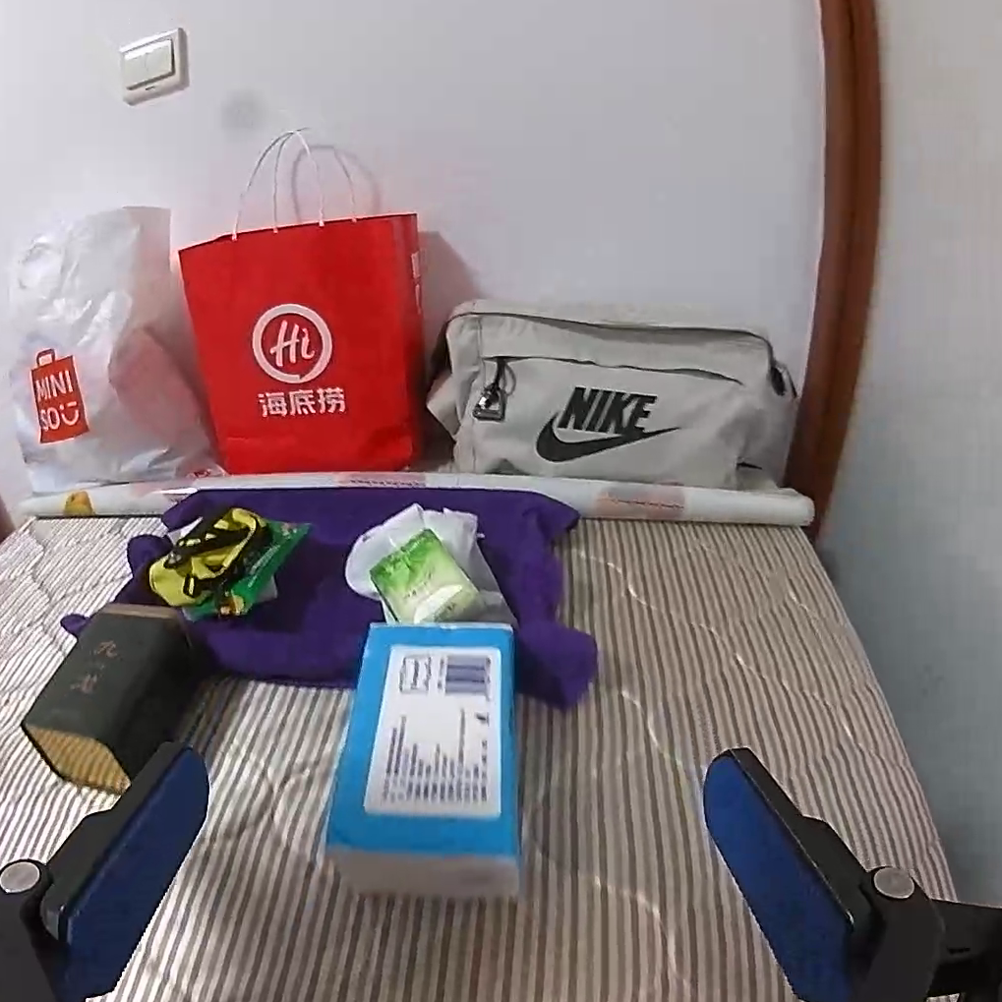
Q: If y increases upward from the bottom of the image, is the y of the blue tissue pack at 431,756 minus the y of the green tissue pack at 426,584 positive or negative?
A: negative
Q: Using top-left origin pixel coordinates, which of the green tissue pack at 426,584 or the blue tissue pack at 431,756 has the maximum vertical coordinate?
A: the blue tissue pack
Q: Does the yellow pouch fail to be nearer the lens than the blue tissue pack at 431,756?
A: yes
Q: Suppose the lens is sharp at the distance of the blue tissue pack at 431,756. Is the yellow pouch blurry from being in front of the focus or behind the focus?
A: behind the focus
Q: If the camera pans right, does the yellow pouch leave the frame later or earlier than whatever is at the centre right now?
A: earlier
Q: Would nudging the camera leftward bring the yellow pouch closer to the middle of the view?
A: yes
